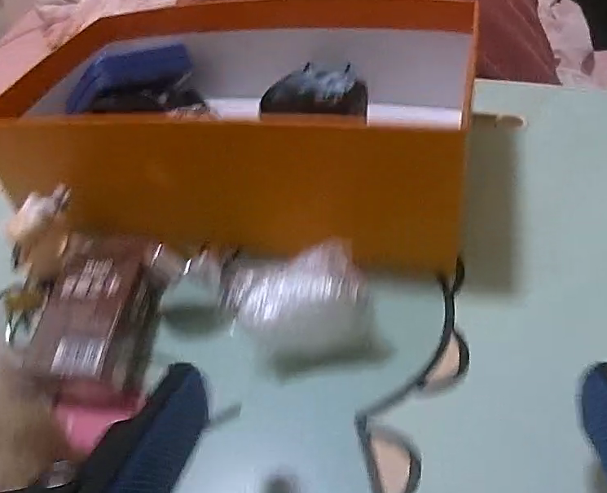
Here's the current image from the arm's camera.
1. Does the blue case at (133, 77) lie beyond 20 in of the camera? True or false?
false
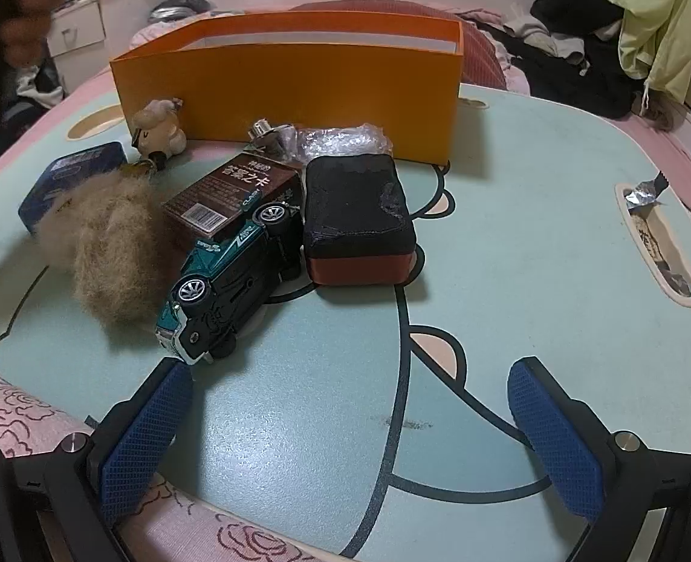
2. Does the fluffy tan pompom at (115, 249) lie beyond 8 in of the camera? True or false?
false
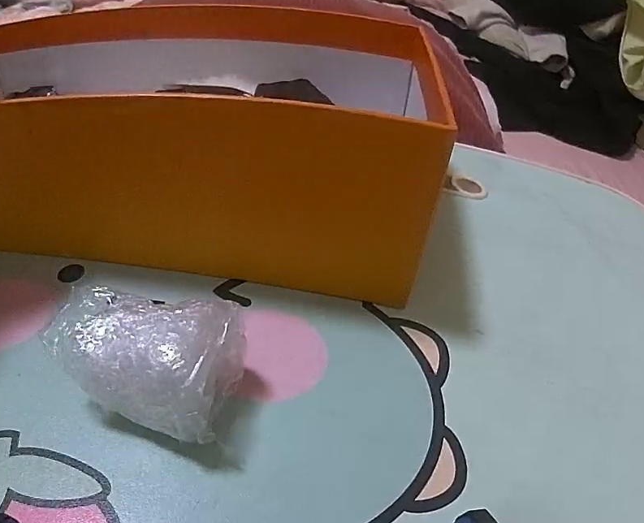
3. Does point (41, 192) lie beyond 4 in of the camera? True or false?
true
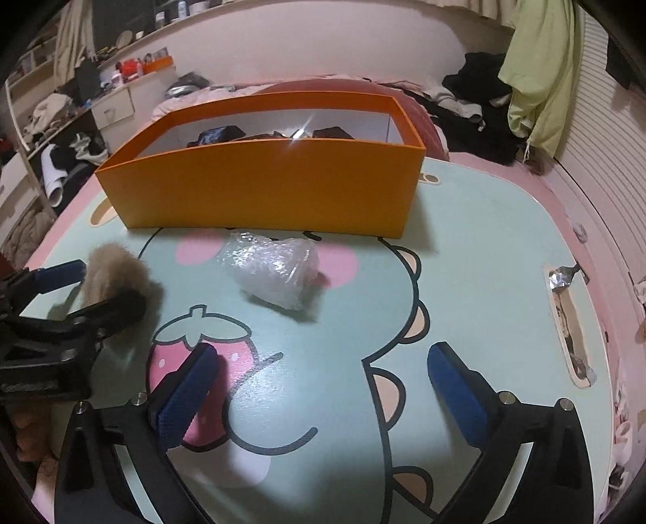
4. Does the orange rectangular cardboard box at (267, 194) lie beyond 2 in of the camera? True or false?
true
